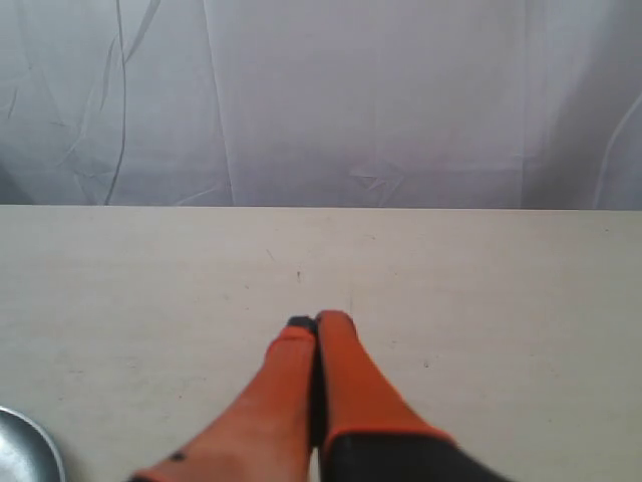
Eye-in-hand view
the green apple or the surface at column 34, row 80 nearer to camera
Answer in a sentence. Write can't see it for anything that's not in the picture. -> can't see it
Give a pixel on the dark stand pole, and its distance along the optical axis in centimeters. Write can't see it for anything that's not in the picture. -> can't see it
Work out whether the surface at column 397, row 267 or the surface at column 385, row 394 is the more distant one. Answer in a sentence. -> It would be the surface at column 397, row 267.
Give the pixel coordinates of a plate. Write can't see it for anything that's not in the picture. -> column 25, row 453
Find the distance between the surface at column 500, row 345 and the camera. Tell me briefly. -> Roughly 43.1 centimeters.
